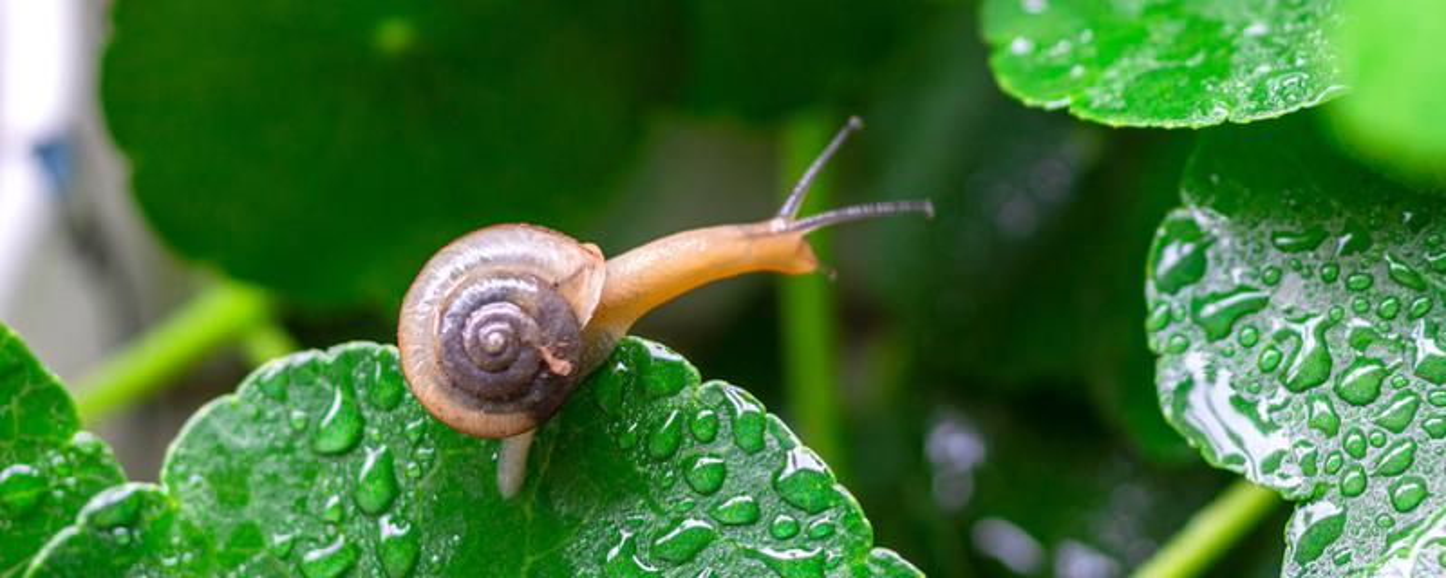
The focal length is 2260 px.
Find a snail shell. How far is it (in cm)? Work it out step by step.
Position in the image: (499, 327)
Endpoints: (440, 418), (561, 233)
Size in the image = sqrt((561 - 440)**2 + (418 - 233)**2) = 221 px
Physical size ~ 1.3 cm
Depth = focal length * physical size / size in the image = 2260 * 1.3 / 221 = 13.3 cm
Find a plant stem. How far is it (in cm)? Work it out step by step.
Position in the image: (808, 304)
Endpoints: (805, 112), (837, 470)
Size in the image = sqrt((837 - 805)**2 + (470 - 112)**2) = 359 px
Physical size ~ 3.0 cm
Depth = focal length * physical size / size in the image = 2260 * 3.0 / 359 = 18.9 cm
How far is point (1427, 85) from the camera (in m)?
0.10
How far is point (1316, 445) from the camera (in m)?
0.12
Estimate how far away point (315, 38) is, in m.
0.17
